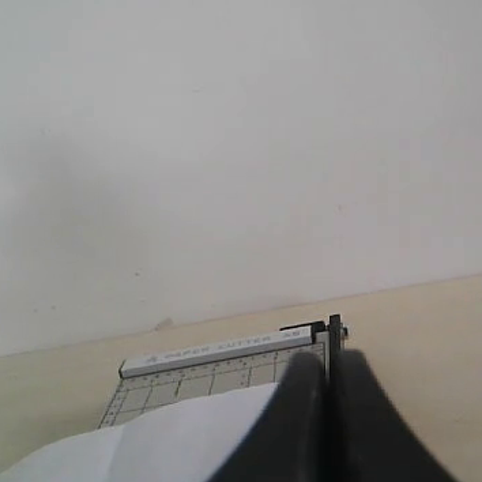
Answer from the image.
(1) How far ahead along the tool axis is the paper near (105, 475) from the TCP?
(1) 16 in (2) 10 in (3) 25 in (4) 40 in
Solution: 2
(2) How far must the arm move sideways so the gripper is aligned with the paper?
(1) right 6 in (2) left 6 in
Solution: 2
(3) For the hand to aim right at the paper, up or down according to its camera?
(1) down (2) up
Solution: 1
